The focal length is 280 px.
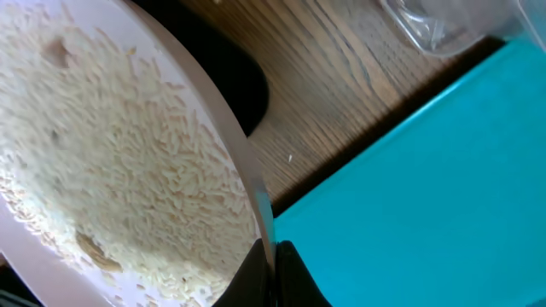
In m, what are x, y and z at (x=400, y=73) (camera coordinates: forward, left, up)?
(0.181, -0.082, 0.053)

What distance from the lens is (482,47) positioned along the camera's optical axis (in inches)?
6.76

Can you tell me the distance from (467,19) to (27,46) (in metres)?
0.206

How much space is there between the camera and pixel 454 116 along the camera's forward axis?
19.2 centimetres

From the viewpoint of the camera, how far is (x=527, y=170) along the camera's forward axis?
0.213 meters

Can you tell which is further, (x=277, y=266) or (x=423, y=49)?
(x=423, y=49)

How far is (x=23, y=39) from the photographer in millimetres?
92

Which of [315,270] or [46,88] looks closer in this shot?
[46,88]

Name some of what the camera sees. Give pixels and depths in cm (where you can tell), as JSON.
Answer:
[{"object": "black tray", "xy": [237, 89], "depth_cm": 18.2}, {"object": "plate", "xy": [112, 128]}]

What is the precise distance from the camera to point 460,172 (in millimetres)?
214

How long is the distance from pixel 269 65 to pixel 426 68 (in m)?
0.103

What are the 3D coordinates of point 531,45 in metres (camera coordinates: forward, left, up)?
(0.167, -0.156, 0.066)

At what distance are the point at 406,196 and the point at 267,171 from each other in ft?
0.379

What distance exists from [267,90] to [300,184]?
0.081 m

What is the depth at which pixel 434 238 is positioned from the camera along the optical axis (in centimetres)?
24.8

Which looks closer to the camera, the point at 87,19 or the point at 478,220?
the point at 87,19

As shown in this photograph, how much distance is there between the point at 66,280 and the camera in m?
0.136

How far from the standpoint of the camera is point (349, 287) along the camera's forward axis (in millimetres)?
282
